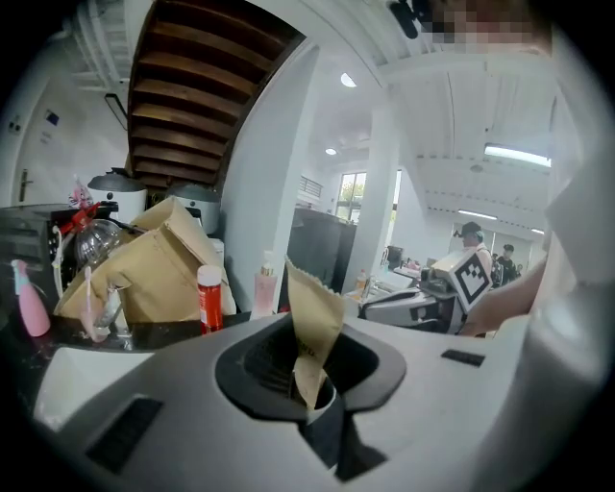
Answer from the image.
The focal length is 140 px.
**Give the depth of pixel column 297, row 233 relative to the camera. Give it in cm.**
Around 101.0 cm.

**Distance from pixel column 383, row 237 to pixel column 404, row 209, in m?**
5.061 m

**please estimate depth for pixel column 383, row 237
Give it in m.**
I'd estimate 1.253 m.

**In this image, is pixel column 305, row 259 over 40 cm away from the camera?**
yes

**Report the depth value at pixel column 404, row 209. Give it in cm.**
502.4 cm.

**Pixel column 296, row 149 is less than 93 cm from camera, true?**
yes

